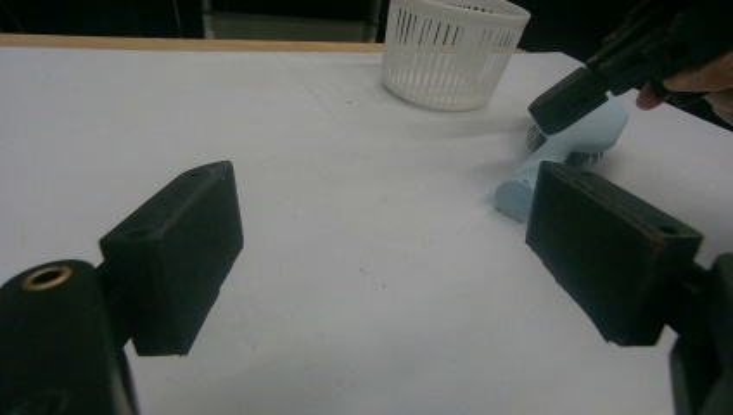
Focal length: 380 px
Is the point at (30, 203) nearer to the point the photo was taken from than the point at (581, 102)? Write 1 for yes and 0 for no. 1
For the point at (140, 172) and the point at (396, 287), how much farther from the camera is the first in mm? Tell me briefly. In this image, the point at (140, 172) is behind the point at (396, 287) by roughly 31 millimeters.
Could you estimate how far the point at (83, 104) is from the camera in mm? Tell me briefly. Measured from the camera, the point at (83, 104) is 269 millimeters away.
